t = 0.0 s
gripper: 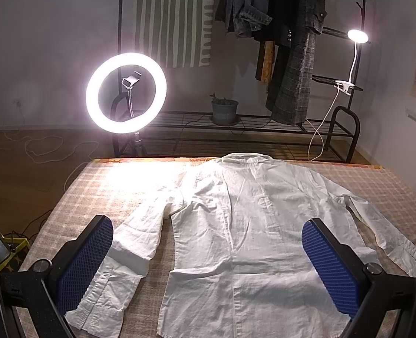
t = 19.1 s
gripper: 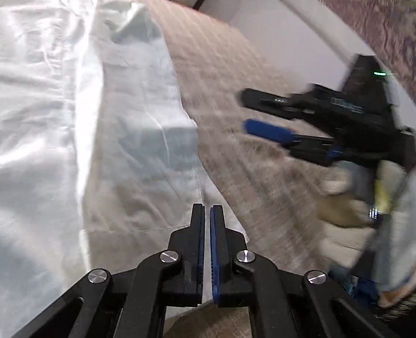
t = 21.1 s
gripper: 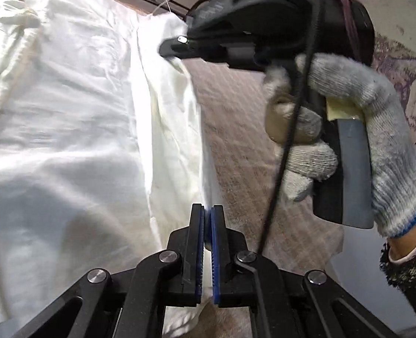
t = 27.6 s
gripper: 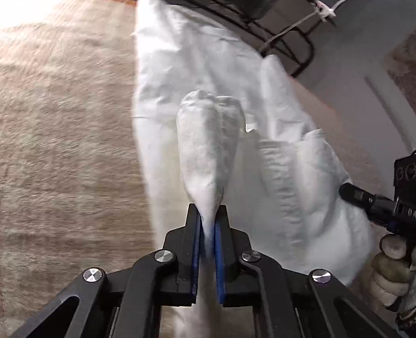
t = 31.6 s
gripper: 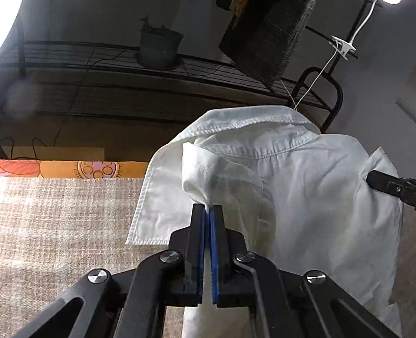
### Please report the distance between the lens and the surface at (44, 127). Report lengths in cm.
66.1 cm.

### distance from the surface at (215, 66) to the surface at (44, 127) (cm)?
72.6 cm.

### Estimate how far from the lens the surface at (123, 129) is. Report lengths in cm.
79.3 cm.

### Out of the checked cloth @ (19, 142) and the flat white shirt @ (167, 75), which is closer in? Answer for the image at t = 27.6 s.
The checked cloth.

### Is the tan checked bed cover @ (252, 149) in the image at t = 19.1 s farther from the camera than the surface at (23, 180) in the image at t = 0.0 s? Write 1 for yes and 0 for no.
0

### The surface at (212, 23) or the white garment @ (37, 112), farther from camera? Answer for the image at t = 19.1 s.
The surface at (212, 23).

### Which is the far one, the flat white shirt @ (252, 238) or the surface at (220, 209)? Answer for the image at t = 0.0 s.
The surface at (220, 209).

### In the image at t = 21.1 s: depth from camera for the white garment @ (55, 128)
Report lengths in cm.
16.0 cm.

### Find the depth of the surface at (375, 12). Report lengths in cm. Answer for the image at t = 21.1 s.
74.2 cm.

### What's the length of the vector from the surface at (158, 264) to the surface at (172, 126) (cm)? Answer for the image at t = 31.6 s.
84.4 cm.

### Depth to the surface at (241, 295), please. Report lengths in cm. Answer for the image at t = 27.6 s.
6.9 cm.

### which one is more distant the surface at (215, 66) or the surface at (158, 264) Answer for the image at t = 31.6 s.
The surface at (215, 66).

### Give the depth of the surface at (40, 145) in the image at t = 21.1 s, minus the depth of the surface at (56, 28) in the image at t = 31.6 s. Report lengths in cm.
-56.8 cm.

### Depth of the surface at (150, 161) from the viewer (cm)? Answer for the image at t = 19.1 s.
17.6 cm.

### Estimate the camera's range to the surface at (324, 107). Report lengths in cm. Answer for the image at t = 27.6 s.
55.2 cm.

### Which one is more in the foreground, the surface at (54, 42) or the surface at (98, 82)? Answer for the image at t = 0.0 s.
The surface at (98, 82).

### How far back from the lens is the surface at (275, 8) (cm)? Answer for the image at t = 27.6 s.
119.8 cm.

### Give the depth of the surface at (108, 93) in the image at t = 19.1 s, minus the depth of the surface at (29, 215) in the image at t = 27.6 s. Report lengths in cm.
8.2 cm.

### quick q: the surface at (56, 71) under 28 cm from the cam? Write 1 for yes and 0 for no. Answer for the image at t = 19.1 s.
1

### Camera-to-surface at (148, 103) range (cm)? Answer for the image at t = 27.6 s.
17.8 cm.

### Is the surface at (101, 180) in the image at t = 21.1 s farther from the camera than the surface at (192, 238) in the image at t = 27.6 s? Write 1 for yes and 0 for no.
1

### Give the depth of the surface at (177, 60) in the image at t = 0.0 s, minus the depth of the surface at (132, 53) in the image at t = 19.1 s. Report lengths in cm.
84.7 cm.

